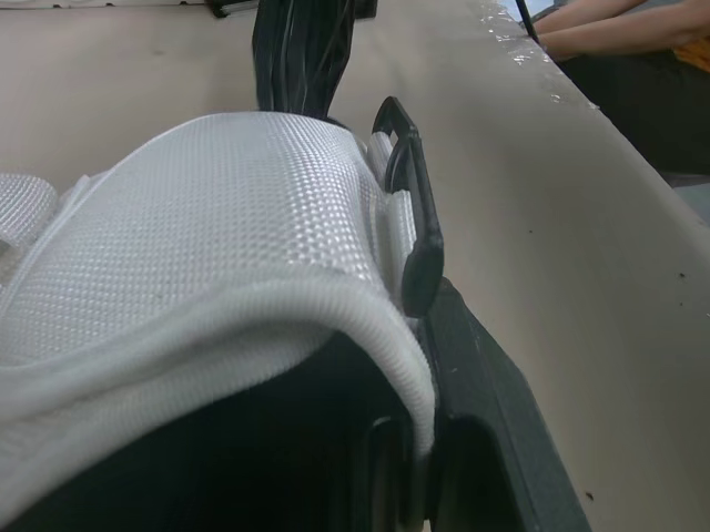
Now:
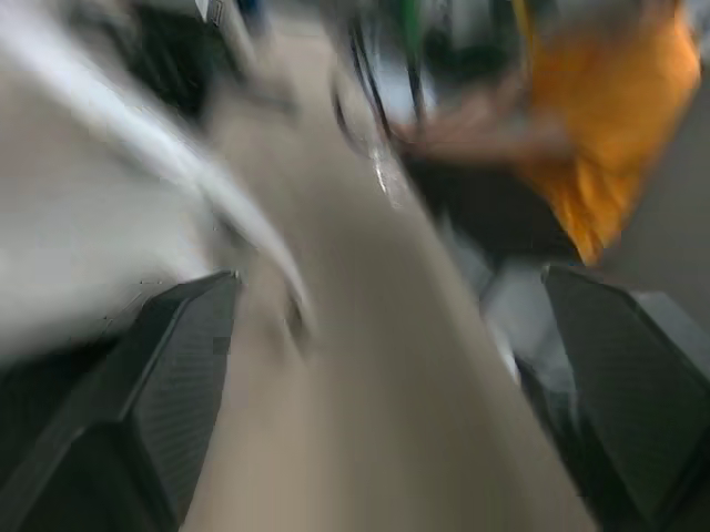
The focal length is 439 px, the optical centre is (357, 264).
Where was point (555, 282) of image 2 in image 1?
on the gripper
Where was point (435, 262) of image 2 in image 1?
[645, 165]
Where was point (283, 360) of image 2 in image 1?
hidden
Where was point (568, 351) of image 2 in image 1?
on the gripper
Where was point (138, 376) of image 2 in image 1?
on the gripper
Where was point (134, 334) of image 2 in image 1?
on the gripper
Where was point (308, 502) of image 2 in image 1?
out of view
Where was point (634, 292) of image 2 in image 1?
on the gripper
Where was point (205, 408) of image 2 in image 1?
on the gripper
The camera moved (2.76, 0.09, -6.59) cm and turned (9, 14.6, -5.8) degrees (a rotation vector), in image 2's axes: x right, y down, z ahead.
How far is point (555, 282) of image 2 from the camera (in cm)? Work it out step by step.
Match in image 1: it moves with the camera, so can't triangulate
Depth ≈ 9.9 cm
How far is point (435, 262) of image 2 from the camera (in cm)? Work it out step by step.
Match in image 1: (645, 165)
Lens distortion: small
With the camera's turn undone = (645, 165) rotated by (-9, -14.6, 5.8) degrees = (506, 263)
Shift in x = 506 - 435 = 71 px
Pixels from centre = 506 - 357 = 149 px
Depth = (focal length · move right - pixels from centre · move ahead) / shift = (439 · 2.76 - 149 · (-6.59)) / 71 = (1211.64 - (-981.91)) / 71 = 2193.55 / 71 = 30.9 cm
